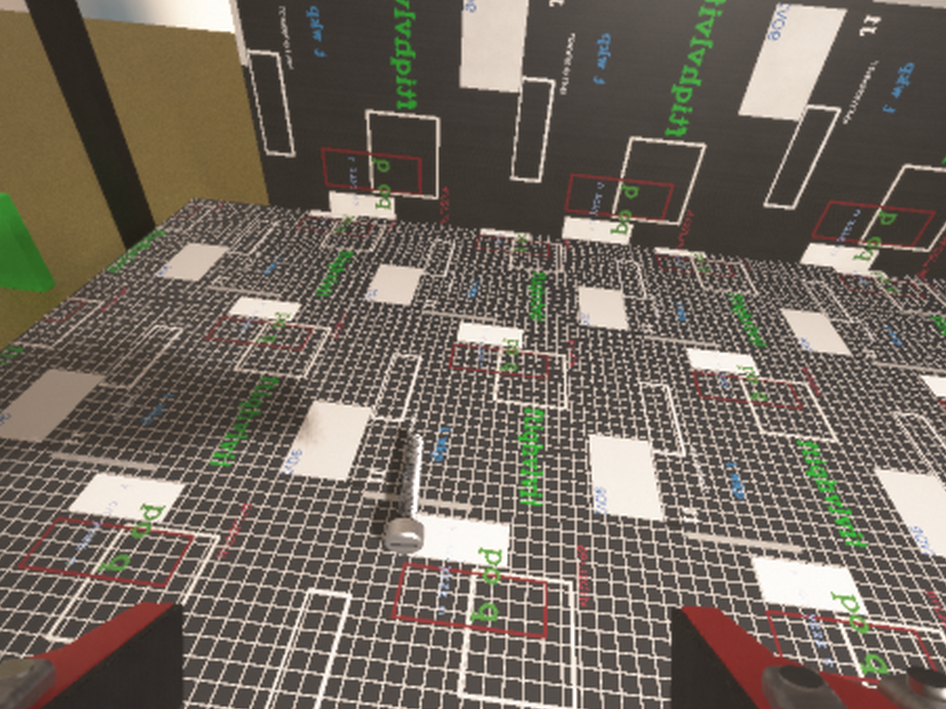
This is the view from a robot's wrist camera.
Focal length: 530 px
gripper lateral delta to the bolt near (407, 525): Left by 28 mm
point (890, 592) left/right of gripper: Right
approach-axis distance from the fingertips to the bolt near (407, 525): 168 mm
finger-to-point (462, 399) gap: 264 mm
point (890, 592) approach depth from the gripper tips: 181 mm
